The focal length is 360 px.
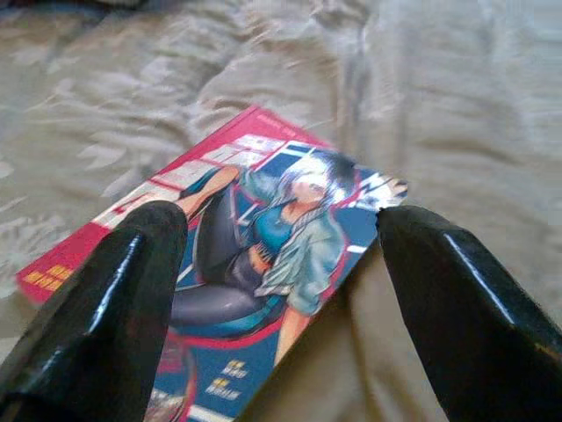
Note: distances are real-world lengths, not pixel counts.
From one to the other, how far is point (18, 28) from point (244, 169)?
0.291 m

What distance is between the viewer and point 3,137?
0.263 meters

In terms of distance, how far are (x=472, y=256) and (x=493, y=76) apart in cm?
36.2

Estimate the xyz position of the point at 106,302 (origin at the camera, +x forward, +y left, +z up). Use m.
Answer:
(0.058, 0.029, -0.016)

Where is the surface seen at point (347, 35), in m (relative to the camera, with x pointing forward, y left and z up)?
(0.371, -0.073, 0.185)

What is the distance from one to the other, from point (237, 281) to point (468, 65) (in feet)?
1.087

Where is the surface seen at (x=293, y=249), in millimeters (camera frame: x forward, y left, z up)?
(205, -9, -24)

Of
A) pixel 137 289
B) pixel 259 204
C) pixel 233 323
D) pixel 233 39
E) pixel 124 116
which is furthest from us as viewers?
pixel 233 39

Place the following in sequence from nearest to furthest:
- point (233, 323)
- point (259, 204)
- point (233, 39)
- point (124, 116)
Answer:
point (233, 323) < point (259, 204) < point (124, 116) < point (233, 39)

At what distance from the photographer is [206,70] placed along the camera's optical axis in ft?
1.075

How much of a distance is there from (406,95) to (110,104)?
25.9 centimetres

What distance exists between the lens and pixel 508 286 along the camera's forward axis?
6.2 centimetres

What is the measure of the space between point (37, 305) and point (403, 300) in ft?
0.605

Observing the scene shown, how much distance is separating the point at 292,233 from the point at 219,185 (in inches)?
2.39

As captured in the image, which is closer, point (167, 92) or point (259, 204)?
point (259, 204)

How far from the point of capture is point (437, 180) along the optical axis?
0.856 feet

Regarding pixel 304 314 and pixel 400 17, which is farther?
pixel 400 17

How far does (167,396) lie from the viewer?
0.158m

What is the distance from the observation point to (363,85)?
0.323 meters

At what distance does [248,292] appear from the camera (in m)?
0.188

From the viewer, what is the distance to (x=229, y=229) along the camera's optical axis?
0.212 metres

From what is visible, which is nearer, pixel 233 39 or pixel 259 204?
pixel 259 204

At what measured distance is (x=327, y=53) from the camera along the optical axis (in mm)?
350
